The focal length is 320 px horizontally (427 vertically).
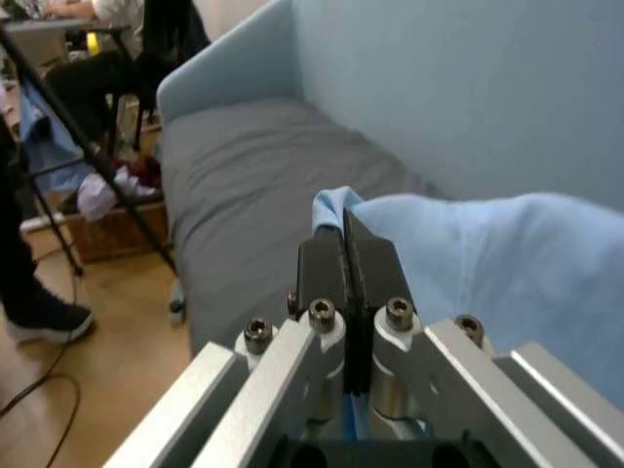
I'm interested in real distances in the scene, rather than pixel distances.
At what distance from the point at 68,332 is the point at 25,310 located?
0.131m

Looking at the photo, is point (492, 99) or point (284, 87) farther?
point (284, 87)

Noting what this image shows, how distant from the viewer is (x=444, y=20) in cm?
66.3

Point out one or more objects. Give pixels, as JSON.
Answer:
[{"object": "light blue garment", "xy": [487, 253]}]

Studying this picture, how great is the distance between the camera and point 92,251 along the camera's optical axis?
1.228m

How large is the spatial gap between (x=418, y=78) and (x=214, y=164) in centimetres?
51.8

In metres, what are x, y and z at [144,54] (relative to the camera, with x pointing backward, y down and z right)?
(-1.586, -0.691, -0.834)

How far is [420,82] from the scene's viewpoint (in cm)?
74.8

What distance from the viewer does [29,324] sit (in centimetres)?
99.0

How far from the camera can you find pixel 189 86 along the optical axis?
1.161m

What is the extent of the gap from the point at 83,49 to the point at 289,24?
1.125 metres

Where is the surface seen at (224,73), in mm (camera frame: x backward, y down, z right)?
(-1194, -462, -322)

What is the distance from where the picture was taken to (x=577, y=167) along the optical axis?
1.620 ft

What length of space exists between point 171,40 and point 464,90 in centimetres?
159.5

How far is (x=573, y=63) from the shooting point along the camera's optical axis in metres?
0.478

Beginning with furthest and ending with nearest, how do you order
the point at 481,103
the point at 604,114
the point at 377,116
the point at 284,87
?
the point at 284,87 → the point at 377,116 → the point at 481,103 → the point at 604,114

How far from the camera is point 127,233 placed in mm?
1216

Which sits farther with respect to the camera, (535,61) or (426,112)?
(426,112)
